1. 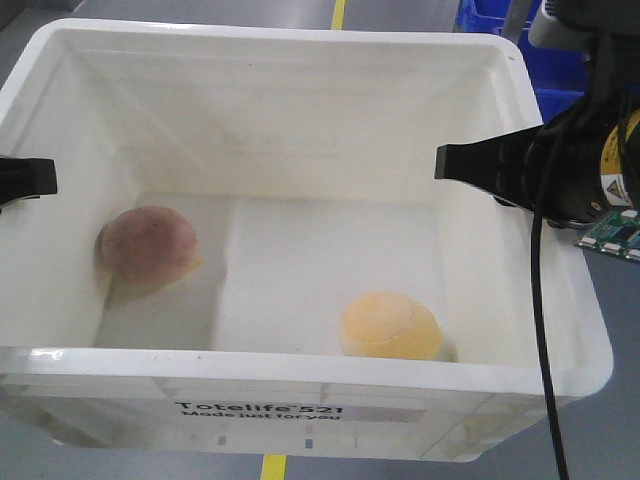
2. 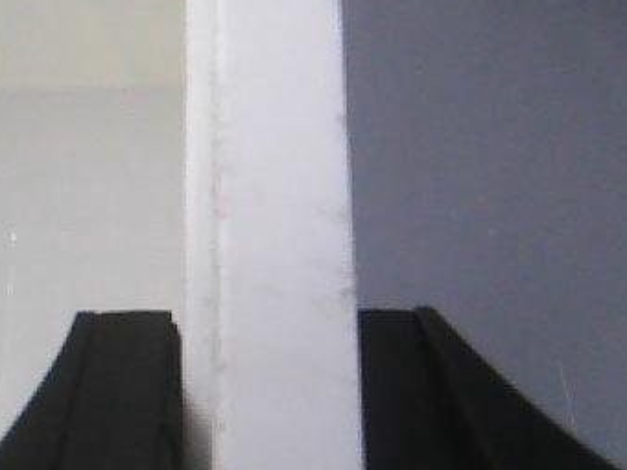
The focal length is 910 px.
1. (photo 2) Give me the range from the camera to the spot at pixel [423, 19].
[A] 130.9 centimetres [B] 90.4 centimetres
A
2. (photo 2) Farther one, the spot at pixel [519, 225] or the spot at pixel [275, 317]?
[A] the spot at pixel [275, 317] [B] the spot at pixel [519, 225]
B
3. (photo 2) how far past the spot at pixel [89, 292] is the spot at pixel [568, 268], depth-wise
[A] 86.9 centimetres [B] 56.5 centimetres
A
